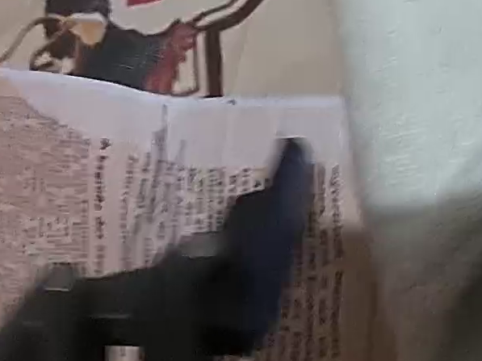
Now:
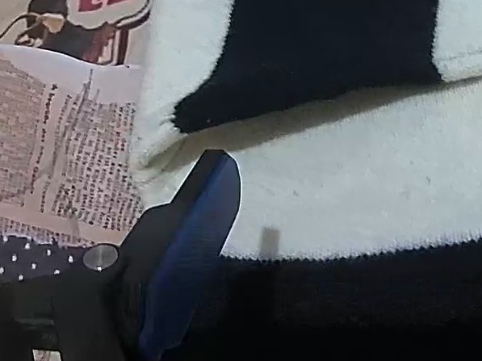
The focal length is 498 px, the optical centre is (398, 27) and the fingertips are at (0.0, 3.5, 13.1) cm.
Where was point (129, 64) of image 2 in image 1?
[235, 95]
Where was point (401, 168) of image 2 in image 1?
out of view
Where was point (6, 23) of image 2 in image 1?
[14, 32]
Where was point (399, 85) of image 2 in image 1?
out of view
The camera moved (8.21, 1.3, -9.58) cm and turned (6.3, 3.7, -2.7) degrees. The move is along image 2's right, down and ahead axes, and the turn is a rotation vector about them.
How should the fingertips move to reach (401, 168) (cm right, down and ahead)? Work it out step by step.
In image 1: out of view, so can't triangulate
Estimated depth ≈ 17.2 cm
Right of the camera = (x - centre x) * depth / focal length = (401 - 398) * 17.2 / 498 = 0.1 cm
Down from the camera = (y - centre y) * depth / focal length = (168 - 27) * 17.2 / 498 = 4.9 cm
Offset = (right, down, depth) - fingertips = (0.1, 4.9, 17.2) - (0.0, 3.5, 13.1) = (0.1, 1.4, 4.1) cm
Between the fingers? no
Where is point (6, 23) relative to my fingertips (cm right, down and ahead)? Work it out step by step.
In image 1: (14, 32)
Lens distortion: too large to triangulate
Estimated depth ≈ 23.8 cm
Right of the camera ≈ -24.4 cm
Down from the camera ≈ -0.3 cm
Offset = (right, down, depth) - fingertips = (-24.4, -0.3, 23.8) - (0.0, 3.5, 13.1) = (-24.4, -3.8, 10.7) cm
Between the fingers? no
